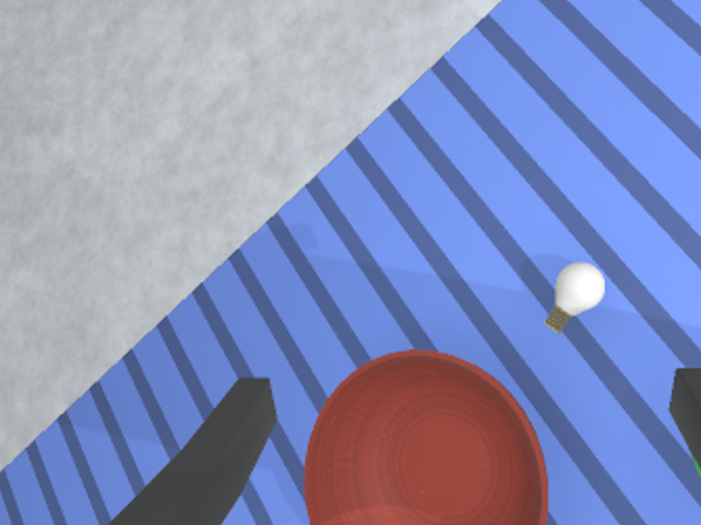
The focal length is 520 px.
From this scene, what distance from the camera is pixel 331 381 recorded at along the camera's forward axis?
0.345 m

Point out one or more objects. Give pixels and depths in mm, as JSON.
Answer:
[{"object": "bulb", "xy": [574, 293], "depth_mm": 248}, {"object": "bowl", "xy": [425, 488], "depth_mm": 298}]

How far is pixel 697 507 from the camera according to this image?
0.225 m

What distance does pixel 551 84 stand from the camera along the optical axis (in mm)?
293

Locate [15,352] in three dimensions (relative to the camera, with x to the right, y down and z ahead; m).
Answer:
(-0.862, 0.244, 1.677)

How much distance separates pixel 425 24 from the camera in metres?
1.142

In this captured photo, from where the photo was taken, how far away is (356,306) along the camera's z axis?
0.343m

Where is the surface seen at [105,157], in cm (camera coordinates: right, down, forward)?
(-62.2, -28.2, 160.8)

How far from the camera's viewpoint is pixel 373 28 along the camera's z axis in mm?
1212

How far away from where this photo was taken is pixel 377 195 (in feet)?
1.134

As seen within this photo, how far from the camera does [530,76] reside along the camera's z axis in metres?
0.300
